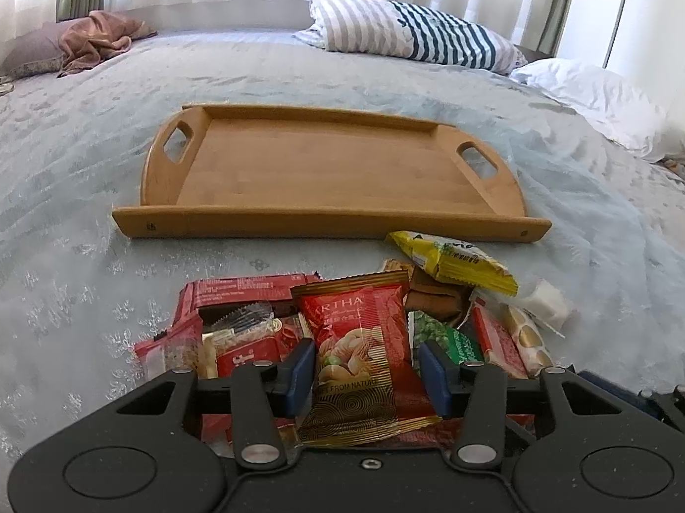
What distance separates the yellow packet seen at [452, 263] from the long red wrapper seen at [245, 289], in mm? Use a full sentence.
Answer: As the crow flies, the yellow packet seen at [452, 263] to the long red wrapper seen at [245, 289] is 129mm.
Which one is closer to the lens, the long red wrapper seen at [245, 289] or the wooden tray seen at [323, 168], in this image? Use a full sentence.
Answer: In the comparison between the long red wrapper seen at [245, 289] and the wooden tray seen at [323, 168], the closer to the camera is the long red wrapper.
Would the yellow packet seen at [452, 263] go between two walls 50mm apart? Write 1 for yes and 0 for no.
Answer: 1
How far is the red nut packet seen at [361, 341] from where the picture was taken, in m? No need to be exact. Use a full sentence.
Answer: The red nut packet seen at [361, 341] appears at a camera distance of 0.15m.
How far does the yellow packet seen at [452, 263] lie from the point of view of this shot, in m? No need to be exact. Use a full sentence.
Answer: The camera is separated from the yellow packet seen at [452, 263] by 0.23m.
